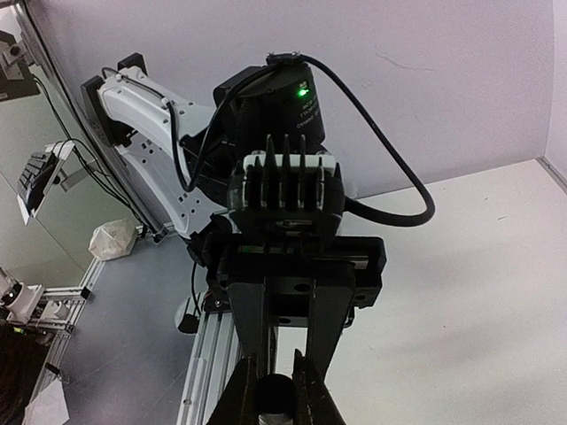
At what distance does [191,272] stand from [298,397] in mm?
637

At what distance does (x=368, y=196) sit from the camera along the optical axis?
691 mm

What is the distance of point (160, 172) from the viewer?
43.8 centimetres

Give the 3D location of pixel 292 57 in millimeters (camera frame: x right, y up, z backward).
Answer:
(11, 108, -193)

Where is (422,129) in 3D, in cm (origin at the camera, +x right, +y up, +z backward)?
(30.4, 17.5, -57.5)

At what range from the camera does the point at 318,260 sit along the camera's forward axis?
0.161m

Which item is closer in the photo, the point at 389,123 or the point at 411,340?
the point at 411,340

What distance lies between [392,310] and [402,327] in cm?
3.5

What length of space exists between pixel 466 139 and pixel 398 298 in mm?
391

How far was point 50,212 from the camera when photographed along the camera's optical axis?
137.1cm

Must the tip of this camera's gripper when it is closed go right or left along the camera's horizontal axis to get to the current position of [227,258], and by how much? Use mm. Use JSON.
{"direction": "left", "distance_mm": 29}

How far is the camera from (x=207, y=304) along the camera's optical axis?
565 mm

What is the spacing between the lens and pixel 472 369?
325mm

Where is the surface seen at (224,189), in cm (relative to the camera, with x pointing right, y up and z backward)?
(-4.3, 2.0, -24.9)

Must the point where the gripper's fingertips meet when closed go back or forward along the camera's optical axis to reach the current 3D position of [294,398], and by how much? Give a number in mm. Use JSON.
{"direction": "back", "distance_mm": 21}

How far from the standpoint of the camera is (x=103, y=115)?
1.136 feet

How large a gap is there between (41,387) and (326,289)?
83.3 centimetres

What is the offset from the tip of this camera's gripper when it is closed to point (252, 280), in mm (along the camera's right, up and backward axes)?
(-15, 18, -57)

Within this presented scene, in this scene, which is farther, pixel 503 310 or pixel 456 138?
pixel 456 138

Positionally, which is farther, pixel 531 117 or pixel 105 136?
pixel 531 117

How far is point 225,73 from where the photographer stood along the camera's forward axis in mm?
537

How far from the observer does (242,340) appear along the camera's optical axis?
139 mm

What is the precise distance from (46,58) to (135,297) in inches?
23.76

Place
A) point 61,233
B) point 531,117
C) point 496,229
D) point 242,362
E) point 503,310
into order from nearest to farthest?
point 242,362
point 503,310
point 496,229
point 531,117
point 61,233

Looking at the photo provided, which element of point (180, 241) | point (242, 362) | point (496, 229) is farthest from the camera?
point (180, 241)

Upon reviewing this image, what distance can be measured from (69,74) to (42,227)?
133.2 cm

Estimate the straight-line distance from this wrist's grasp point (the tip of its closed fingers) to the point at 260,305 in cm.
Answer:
5.2
